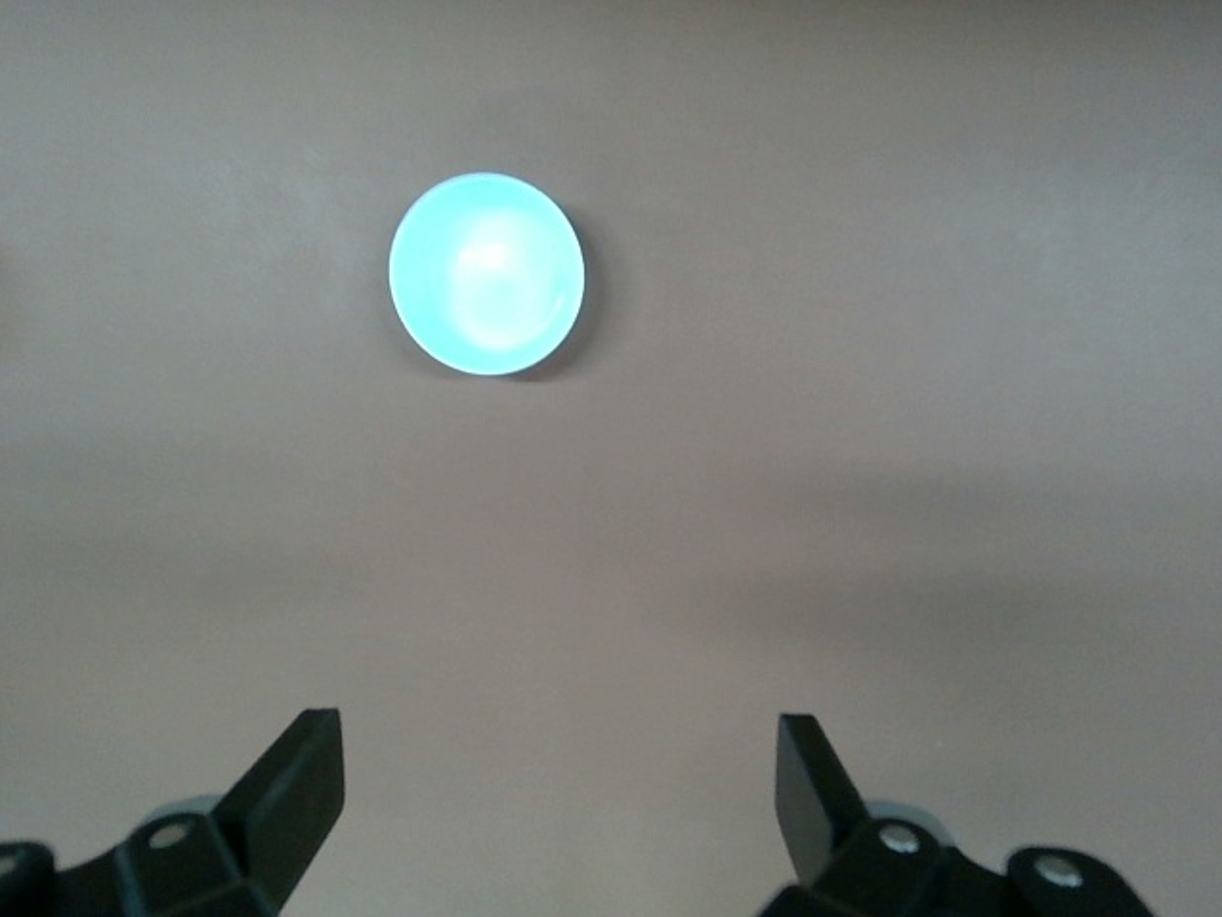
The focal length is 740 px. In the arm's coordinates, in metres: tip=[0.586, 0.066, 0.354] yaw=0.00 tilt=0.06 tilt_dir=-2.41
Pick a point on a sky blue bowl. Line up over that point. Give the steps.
Sky blue bowl: at (485, 253)
Spot straight below the gripper: (616, 469)
Error right in the picture: about -0.082 m
Error up in the picture: about 0.146 m
Picture right, in the arm's axes = (cos(yaw), sin(yaw)) = (cos(0.00), sin(0.00)) = (1.000, 0.000)
Picture up, in the arm's axes = (-sin(yaw), cos(yaw)) = (0.000, 1.000)
Move = error right * picture right + error up * picture up = -0.082 * (1.000, 0.000) + 0.146 * (0.000, 1.000) = (-0.082, 0.146) m
New position = tip + move = (0.586, 0.066) + (-0.082, 0.146) = (0.504, 0.212) m
Distance to move = sqrt((-0.082)^2 + 0.146^2) = 0.167 m
Already lined up (within 0.02 m)? 0.167 >= 0.02, so no
